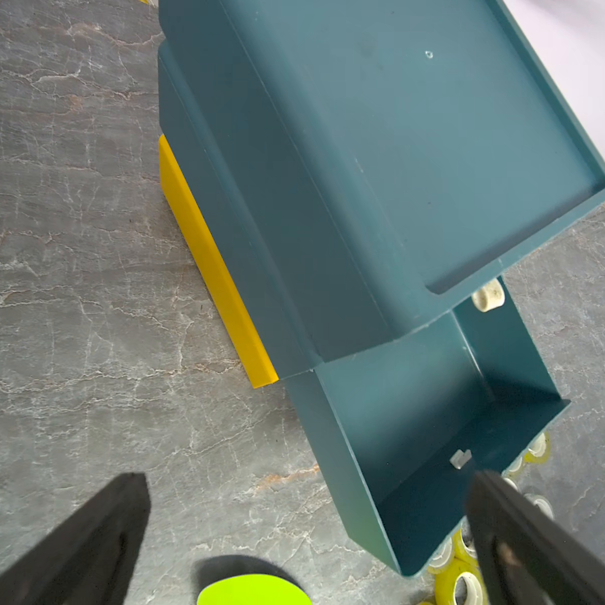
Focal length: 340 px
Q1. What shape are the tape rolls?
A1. Round, ring-shaped

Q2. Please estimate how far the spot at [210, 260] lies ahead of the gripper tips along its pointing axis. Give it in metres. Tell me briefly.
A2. Roughly 0.190 m.

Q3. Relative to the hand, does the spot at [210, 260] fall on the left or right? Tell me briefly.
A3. Left, no doubt.

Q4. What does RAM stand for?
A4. Random access memory

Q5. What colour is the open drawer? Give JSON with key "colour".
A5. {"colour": "dark teal"}

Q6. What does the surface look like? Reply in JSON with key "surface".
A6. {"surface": "grey, stone-like with pale veins"}

